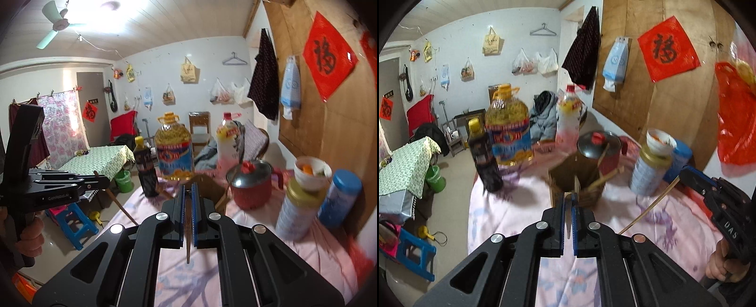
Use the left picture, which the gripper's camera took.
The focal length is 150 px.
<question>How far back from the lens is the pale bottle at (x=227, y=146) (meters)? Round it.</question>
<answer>0.56 m</answer>
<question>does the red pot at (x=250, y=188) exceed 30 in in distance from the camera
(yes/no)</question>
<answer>No</answer>
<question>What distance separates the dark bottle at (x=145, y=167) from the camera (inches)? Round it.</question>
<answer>22 in</answer>
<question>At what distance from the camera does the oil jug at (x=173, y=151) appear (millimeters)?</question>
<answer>600 mm</answer>
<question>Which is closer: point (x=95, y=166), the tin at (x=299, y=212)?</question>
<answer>The tin at (x=299, y=212)</answer>
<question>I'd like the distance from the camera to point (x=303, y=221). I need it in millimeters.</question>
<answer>268 mm</answer>
